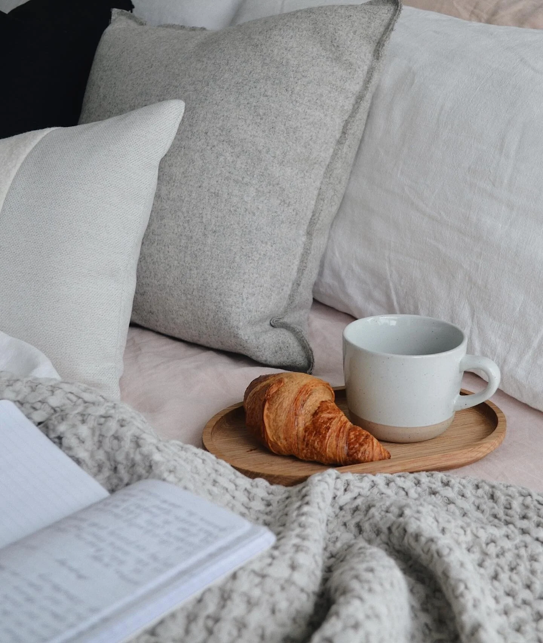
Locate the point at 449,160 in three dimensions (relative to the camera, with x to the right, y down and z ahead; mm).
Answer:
(222, -200, 840)

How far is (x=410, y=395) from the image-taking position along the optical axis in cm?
66

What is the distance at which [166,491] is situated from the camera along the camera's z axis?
0.42 meters

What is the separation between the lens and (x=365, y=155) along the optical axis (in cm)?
95

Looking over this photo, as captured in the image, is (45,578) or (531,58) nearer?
(45,578)

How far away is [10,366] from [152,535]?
0.41 meters

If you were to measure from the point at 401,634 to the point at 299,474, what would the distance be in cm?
25

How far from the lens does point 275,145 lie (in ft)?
2.85

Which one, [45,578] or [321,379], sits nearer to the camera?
[45,578]

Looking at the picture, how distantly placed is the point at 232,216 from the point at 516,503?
49 cm

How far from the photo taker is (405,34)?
0.94 m

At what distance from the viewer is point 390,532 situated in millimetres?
497

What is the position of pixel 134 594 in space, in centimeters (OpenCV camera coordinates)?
(-6, 13, 32)

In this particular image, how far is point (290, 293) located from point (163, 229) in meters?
0.20

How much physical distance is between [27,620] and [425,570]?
10.7 inches

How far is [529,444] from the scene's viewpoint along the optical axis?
696 millimetres

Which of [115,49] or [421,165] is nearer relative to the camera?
[421,165]

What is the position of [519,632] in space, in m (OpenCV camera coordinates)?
(0.16, 0.20, 0.43)

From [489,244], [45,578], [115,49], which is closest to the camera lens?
[45,578]

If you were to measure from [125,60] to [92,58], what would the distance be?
0.60ft

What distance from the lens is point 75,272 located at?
0.76m

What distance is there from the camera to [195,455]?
0.57 meters

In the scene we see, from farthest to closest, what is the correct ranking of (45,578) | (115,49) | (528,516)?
1. (115,49)
2. (528,516)
3. (45,578)
